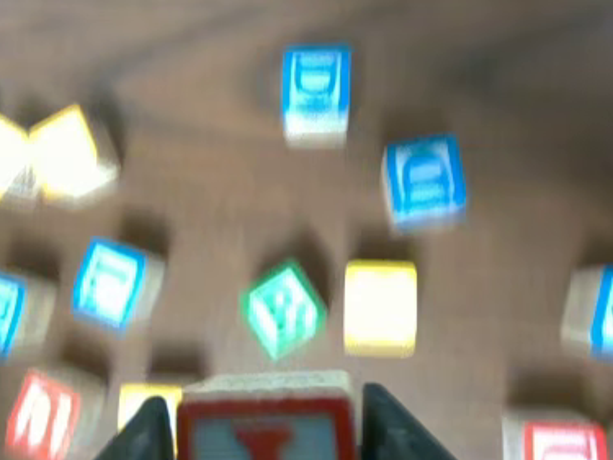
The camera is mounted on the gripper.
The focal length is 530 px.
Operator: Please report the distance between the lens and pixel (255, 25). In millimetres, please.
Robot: The depth is 280 millimetres.
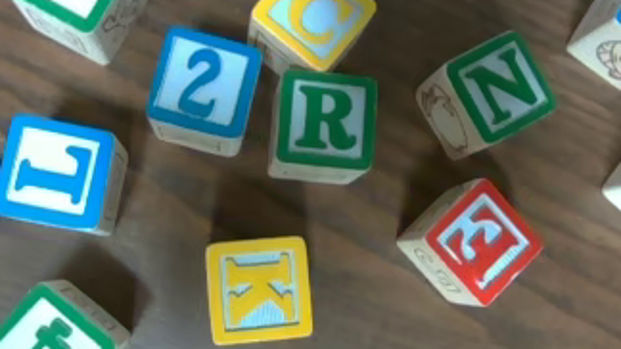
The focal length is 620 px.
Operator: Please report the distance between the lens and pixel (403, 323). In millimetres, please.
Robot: The depth is 218 millimetres.
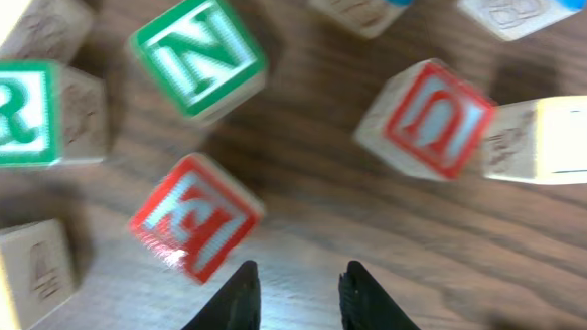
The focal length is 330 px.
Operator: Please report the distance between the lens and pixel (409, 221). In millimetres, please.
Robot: The depth is 137 millimetres.
